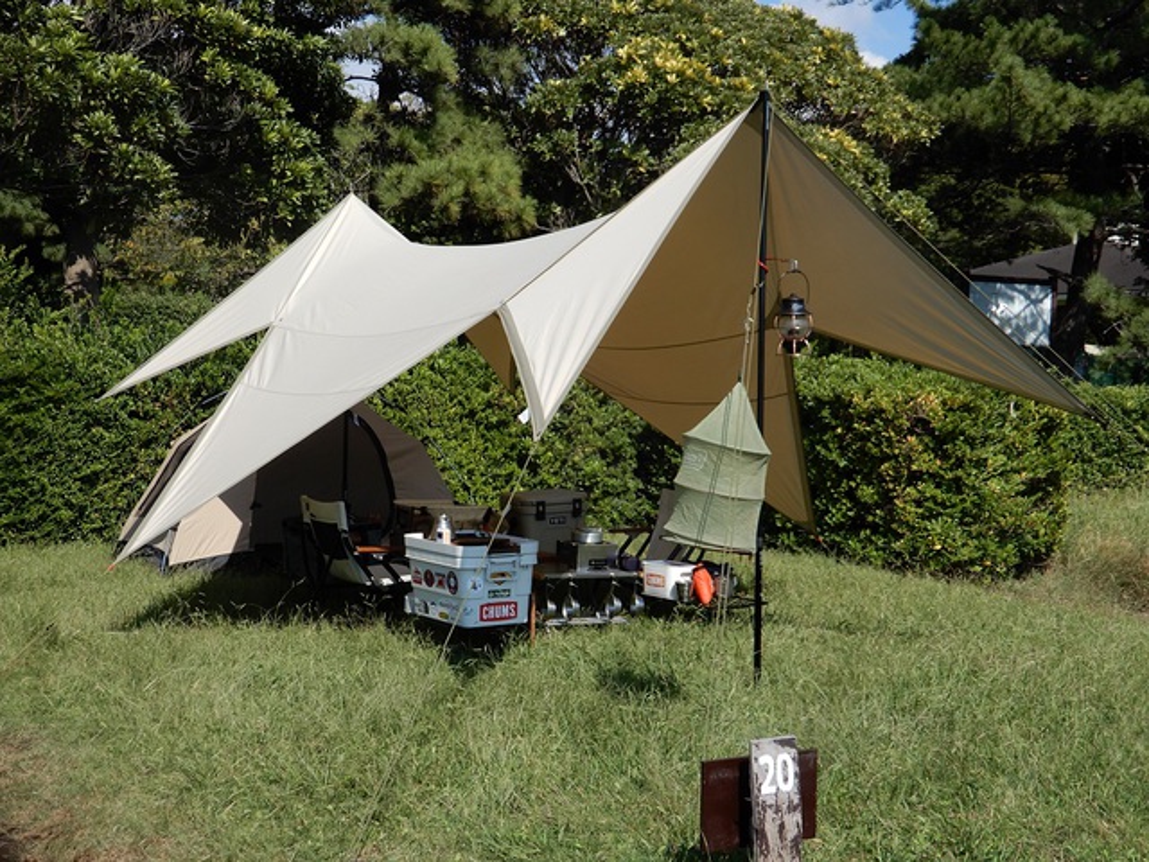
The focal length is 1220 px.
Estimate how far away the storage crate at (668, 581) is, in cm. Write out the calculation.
Opposite edges: (642, 581), (691, 581)
Real size ≈ 24.2 cm
Apparent size = 691 - 642 = 49 px
Depth = focal length · real size / apparent size = 1220 · 24.2 / 49 = 602.5 cm
